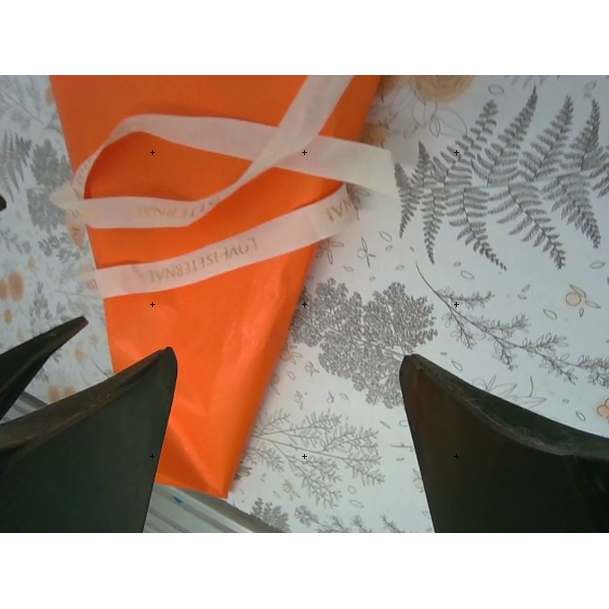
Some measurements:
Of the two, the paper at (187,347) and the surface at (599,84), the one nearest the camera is the surface at (599,84).
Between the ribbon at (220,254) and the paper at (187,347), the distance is 8.8 cm.
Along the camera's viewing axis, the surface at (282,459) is 36.2 cm out.
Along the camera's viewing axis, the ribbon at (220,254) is 31.7 cm out.
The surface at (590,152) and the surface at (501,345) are 11.7 cm apart.
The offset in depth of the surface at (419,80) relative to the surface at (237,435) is -8.4 cm.
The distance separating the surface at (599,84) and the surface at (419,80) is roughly 9.8 cm.
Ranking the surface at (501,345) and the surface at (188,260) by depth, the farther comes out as the surface at (188,260).
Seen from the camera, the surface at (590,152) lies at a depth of 23.3 cm.
